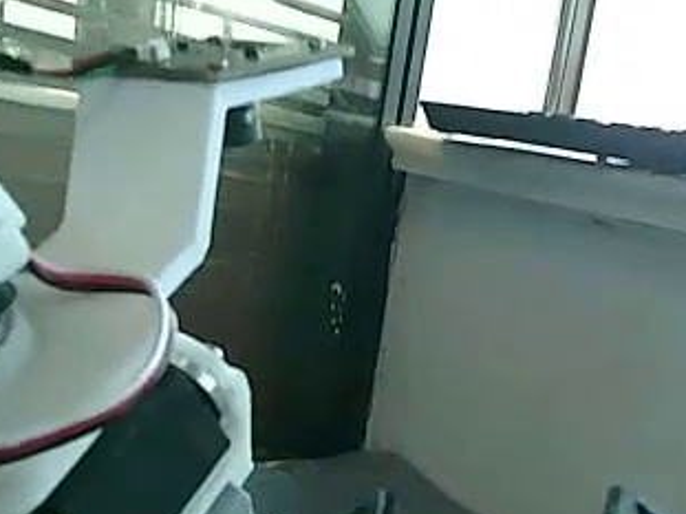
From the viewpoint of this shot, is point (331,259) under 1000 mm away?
yes
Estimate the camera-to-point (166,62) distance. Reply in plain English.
Somewhere near 194 mm.
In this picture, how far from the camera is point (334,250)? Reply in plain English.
Approximately 824 mm.
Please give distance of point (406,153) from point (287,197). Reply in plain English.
approx 101 mm
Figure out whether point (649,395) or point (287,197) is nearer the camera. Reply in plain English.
Point (649,395) is in front.
